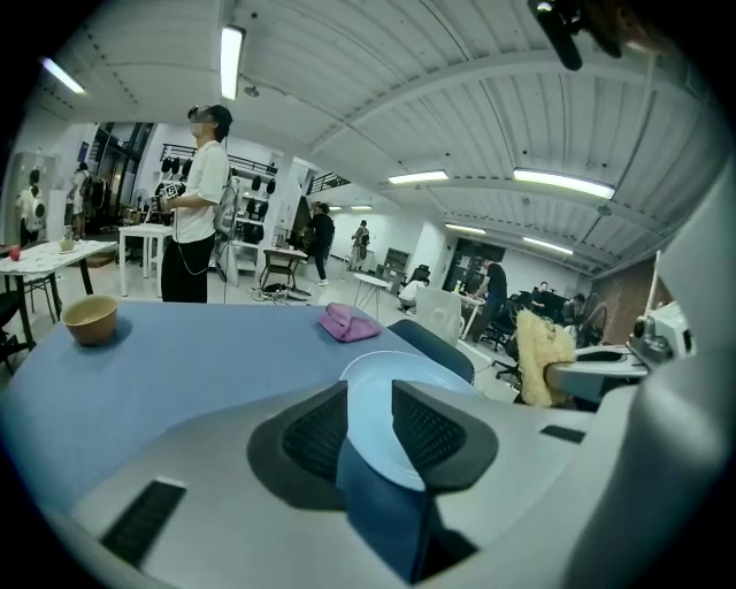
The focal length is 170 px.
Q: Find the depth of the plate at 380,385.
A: 26.4 cm
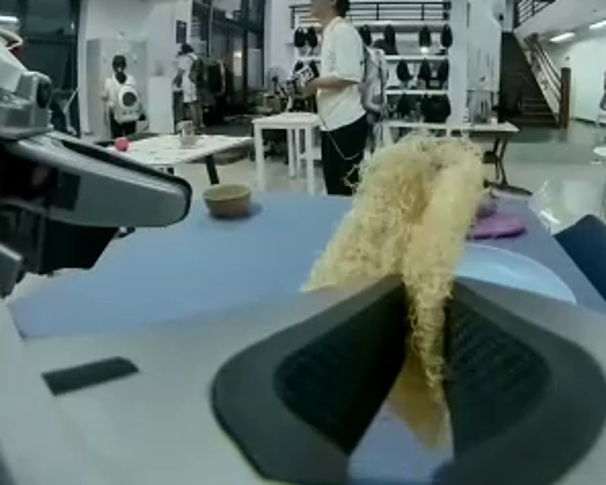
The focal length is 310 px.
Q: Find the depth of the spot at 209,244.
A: 57.6 cm
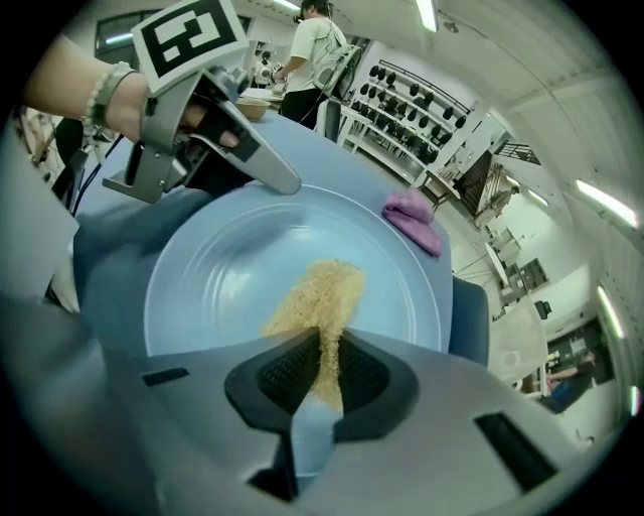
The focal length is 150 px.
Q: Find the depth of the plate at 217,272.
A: 11.0 cm
